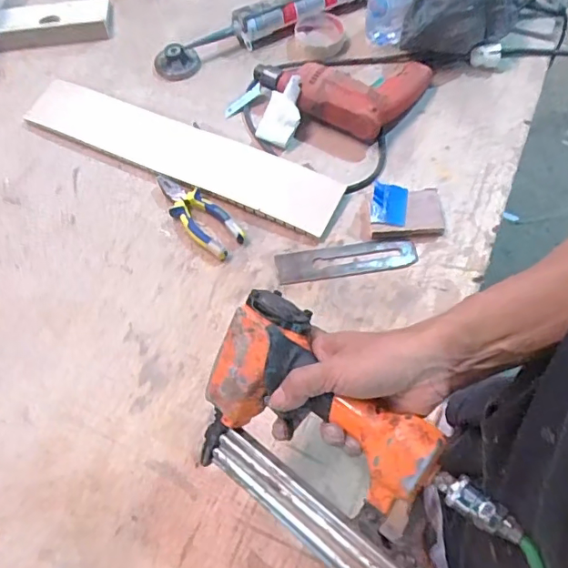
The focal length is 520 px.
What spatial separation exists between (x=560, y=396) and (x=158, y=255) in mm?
490

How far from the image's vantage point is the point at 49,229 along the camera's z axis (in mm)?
698

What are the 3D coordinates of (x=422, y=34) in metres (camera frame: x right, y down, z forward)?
(0.204, -0.368, 0.773)

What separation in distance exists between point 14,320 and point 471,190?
625 millimetres

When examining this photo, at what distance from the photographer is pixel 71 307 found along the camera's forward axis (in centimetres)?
64.4

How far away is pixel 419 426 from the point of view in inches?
14.76

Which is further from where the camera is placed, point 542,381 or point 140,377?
point 140,377

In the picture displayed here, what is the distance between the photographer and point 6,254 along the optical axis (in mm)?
678

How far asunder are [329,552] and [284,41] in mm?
741

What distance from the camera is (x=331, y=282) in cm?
65.7

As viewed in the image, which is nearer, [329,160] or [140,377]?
[140,377]

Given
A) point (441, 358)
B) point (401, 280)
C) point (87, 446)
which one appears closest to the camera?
point (441, 358)

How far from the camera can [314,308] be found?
0.642m

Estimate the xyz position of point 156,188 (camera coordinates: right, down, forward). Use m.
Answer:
(-0.178, -0.133, 0.719)

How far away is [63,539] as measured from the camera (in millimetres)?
528

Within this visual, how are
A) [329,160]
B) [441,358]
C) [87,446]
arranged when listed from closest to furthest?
[441,358] → [87,446] → [329,160]

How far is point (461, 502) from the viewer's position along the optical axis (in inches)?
14.05

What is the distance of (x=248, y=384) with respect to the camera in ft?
1.410

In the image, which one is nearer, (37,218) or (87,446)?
(87,446)

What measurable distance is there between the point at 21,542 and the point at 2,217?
1.367 feet

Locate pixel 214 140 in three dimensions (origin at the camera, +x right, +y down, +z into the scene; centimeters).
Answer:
(-10.2, -20.9, 75.7)

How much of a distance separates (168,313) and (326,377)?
310 mm

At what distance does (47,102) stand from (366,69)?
48.8cm
